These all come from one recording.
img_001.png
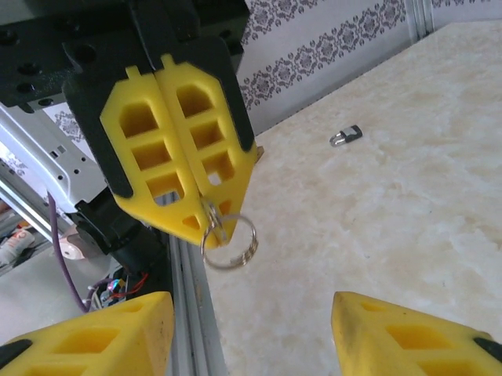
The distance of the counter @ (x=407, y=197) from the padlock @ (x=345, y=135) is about 178 millimetres.
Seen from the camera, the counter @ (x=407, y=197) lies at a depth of 354 millimetres.
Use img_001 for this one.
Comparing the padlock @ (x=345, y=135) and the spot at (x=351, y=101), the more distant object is the spot at (x=351, y=101).
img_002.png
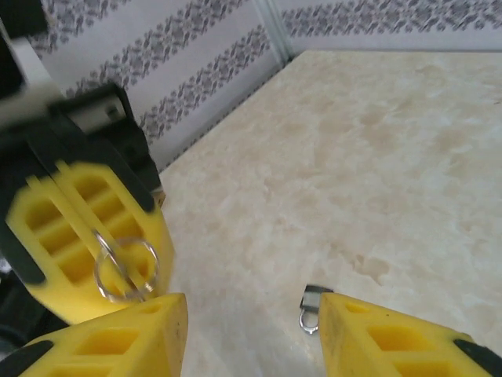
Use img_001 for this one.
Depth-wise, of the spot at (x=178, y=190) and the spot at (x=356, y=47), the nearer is the spot at (x=178, y=190).
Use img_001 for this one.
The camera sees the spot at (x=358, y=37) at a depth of 746 millimetres.
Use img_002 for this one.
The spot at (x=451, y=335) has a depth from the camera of 66 millimetres.
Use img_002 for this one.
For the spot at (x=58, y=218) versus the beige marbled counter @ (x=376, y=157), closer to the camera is the spot at (x=58, y=218).
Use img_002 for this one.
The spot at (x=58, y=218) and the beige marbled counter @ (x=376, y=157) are 430 millimetres apart.
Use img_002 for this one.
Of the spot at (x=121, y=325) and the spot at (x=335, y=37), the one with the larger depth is the spot at (x=335, y=37).
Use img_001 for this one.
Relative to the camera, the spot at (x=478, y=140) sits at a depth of 373 millimetres.
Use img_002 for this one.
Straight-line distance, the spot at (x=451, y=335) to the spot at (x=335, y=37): 784 millimetres.
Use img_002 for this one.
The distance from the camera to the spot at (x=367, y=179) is 435 millimetres.
